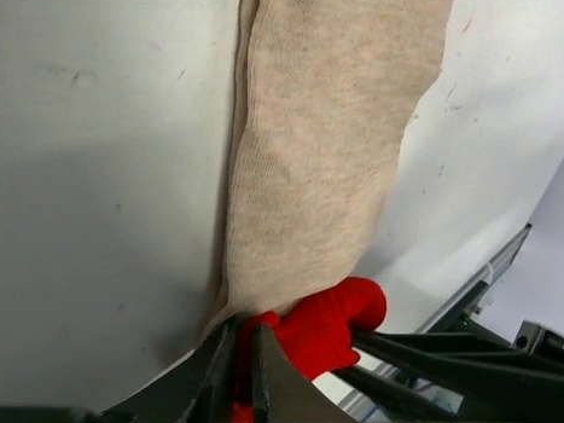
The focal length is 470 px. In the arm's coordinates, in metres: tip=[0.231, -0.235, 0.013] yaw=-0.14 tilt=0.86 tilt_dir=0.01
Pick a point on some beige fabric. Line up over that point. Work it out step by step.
Beige fabric: pixel (343, 61)
Going straight down, the gripper lands at: (244, 331)
Gap right in the image ≈ 0.042 m
Gap up in the image ≈ 0.072 m
Image right, in the arm's axes = (cos(yaw), sin(yaw)) = (cos(-0.14), sin(-0.14)) = (0.990, -0.140)
Image up, in the arm's axes = (-sin(yaw), cos(yaw)) = (0.140, 0.990)
Move = gap right × image right + gap up × image up = 0.042 × (0.990, -0.140) + 0.072 × (0.140, 0.990) = (0.052, 0.065) m
Goal = tip + move = (0.231, -0.235) + (0.052, 0.065) = (0.283, -0.170) m
Length of the move = √(0.052² + 0.065²) = 0.083 m
Lined up to begin with (within 0.02 m)? 0.083 ≥ 0.02, so no
